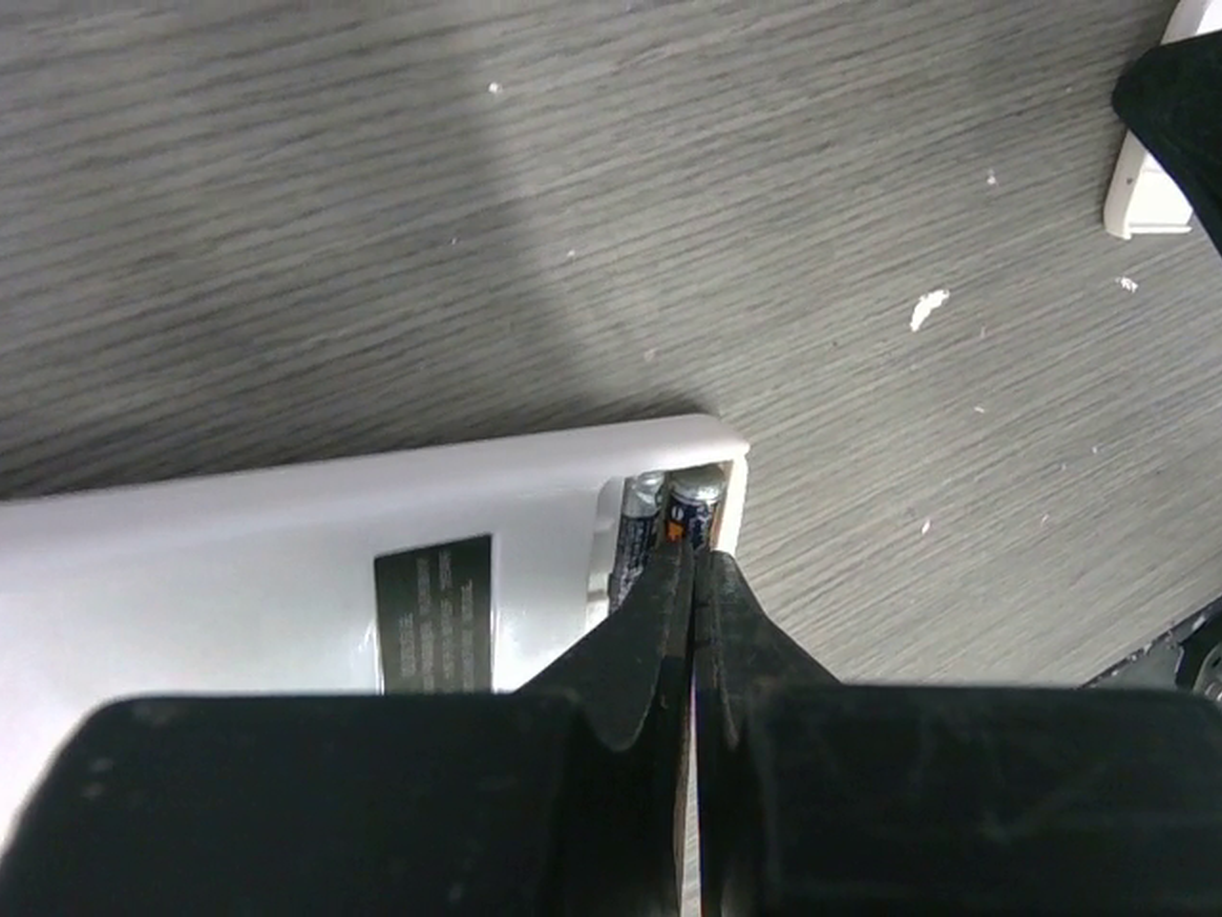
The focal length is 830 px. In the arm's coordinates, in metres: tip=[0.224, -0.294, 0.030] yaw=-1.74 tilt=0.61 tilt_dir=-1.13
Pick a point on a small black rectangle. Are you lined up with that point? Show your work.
Small black rectangle: at (432, 581)
Going straight down, the gripper lands at: (646, 516)
Gap right in the picture ≈ -0.044 m
Gap up in the picture ≈ 0.013 m, ignoring height (the point only appears below the landing spot because of the viewpoint)
Picture right, in the arm's axes = (cos(yaw), sin(yaw)) = (cos(-1.74), sin(-1.74)) = (-0.168, -0.986)
Picture up, in the arm's axes = (-sin(yaw), cos(yaw)) = (0.986, -0.168)
Move = gap right * picture right + gap up * picture up = -0.044 * (-0.168, -0.986) + 0.013 * (0.986, -0.168) = (0.020, 0.041) m
Goal = tip + move = (0.224, -0.294) + (0.020, 0.041) = (0.244, -0.253) m
Distance to move = sqrt(0.020^2 + 0.041^2) = 0.046 m
Lined up (within 0.02 m)? 0.046 >= 0.02, so no
